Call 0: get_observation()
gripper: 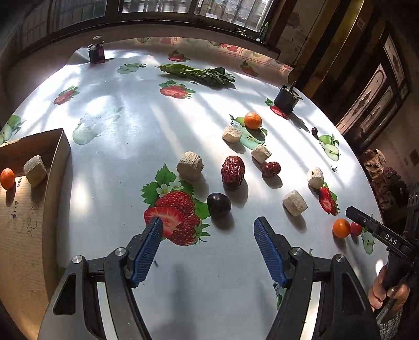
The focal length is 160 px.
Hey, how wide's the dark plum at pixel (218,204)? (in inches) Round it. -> About 1 inch
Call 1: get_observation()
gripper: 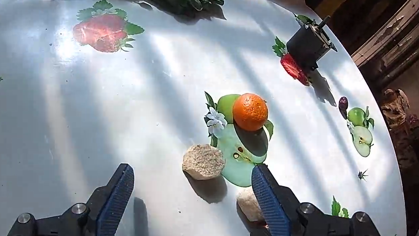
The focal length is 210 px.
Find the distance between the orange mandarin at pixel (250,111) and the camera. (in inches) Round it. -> About 7 inches
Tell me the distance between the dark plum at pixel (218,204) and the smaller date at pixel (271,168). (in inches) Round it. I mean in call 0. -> About 4 inches
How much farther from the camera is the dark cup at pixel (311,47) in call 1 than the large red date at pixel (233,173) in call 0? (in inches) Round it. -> 3 inches
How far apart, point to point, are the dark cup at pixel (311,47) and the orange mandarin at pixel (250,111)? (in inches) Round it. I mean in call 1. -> About 7 inches
